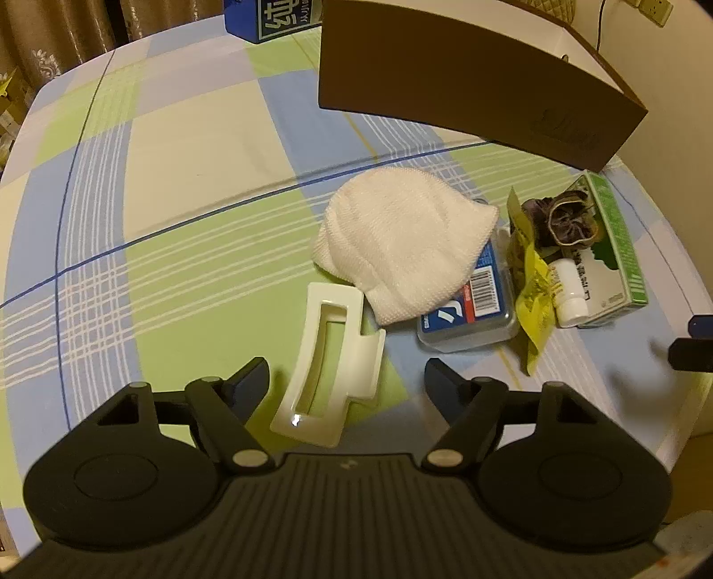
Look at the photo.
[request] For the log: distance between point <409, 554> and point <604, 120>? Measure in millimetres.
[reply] roughly 385 mm
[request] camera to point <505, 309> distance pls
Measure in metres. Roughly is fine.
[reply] roughly 0.15 m
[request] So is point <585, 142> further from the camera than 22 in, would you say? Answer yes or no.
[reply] no
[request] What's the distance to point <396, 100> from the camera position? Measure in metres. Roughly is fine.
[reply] roughly 0.28 m
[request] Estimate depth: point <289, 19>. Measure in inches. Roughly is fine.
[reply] roughly 14 in
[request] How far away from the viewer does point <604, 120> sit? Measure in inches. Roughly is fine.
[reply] roughly 9 in
